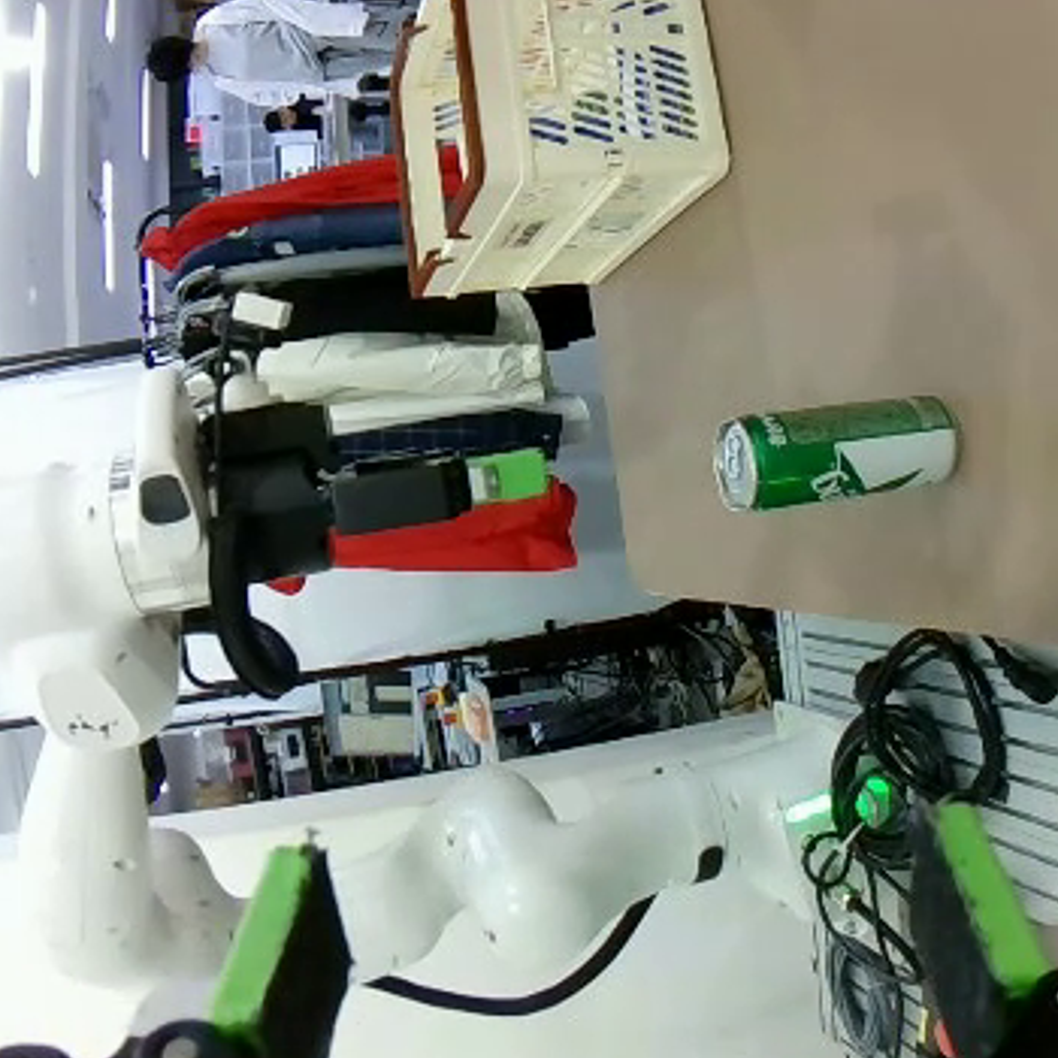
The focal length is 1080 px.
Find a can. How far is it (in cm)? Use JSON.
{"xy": [835, 454], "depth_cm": 56.9}
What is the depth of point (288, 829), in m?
1.86
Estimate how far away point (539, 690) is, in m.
3.98
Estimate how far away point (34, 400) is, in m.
2.51
